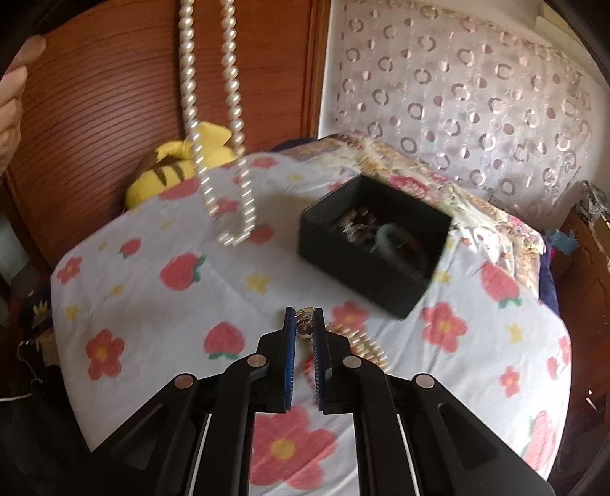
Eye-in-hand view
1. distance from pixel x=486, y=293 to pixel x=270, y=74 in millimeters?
1112
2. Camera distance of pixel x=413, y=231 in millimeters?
265
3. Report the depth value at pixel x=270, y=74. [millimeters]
814
